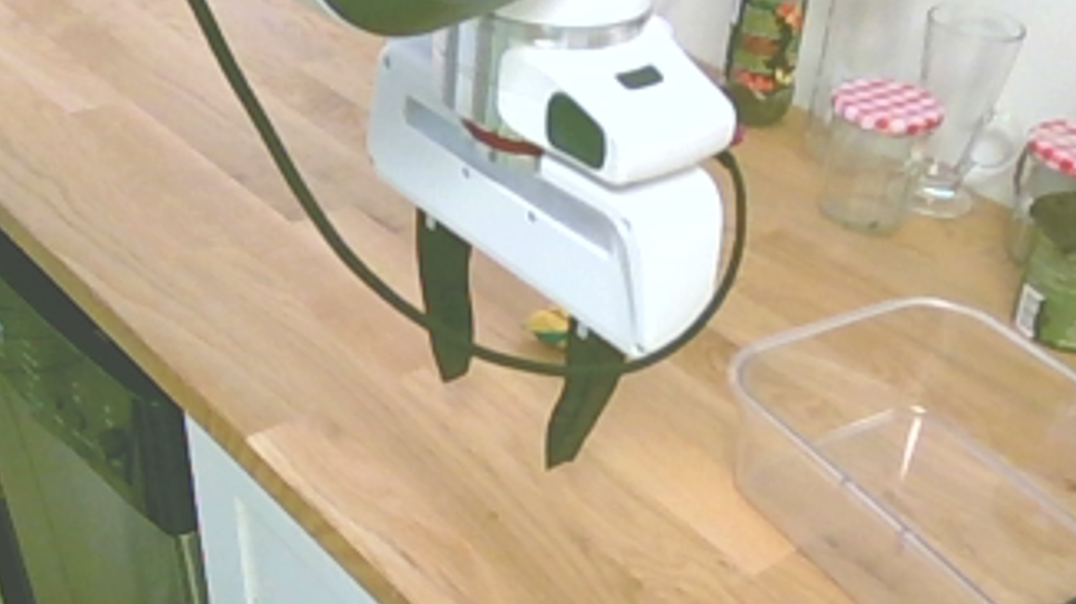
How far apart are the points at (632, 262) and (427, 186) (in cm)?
13.9
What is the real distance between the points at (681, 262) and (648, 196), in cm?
3.2
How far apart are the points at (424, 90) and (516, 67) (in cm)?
9.7
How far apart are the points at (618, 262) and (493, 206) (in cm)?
8.0
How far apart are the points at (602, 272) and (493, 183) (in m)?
0.072
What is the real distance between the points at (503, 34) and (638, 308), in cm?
11.8
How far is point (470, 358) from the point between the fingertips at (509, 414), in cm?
4.2
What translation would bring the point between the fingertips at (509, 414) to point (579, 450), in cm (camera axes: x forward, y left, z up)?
-2.6, -3.6, -1.8
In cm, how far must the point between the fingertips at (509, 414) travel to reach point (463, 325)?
5.1
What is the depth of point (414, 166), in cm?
60.5
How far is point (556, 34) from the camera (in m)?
0.490
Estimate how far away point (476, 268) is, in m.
0.642
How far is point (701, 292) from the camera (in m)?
0.536
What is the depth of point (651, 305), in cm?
51.8
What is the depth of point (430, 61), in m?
0.570
